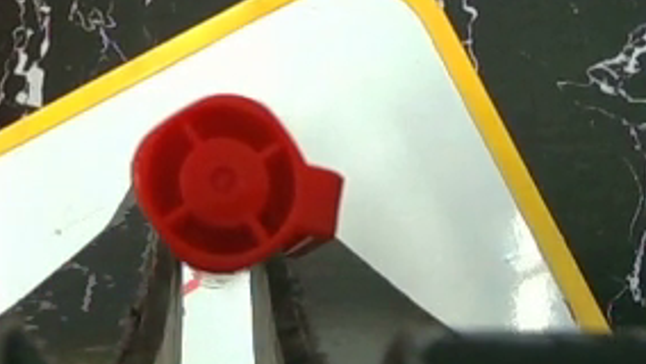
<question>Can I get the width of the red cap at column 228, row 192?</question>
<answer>16 millimetres</answer>
